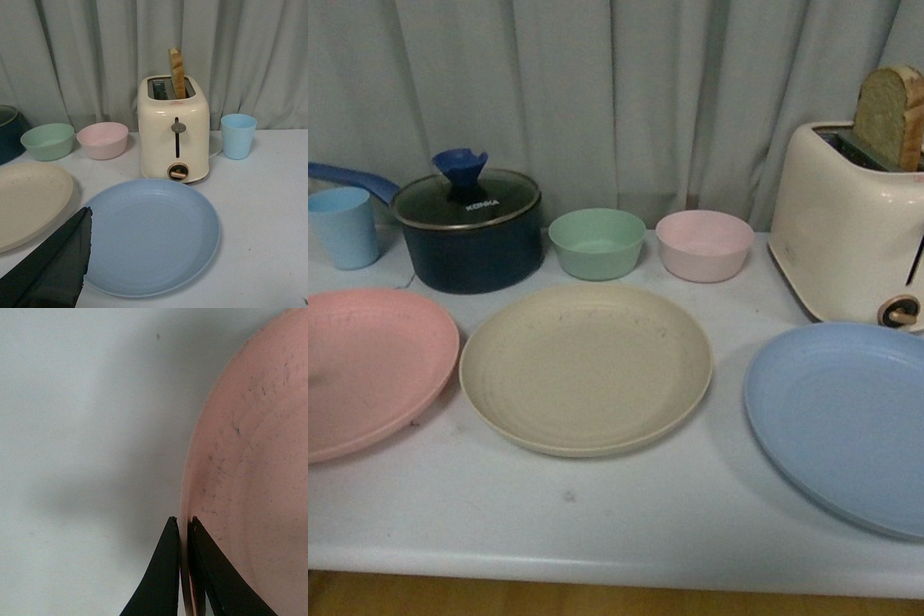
**Gripper-to-blue plate seen at (149, 234) alignment offset, please. (Unit: cm) Round it. Use signs: + is right and down.**
[-4, 26]

**How far in the gripper's pointing direction does the blue plate seen at (149, 234) lie beyond the fingertips, in cm? Round it.**
22

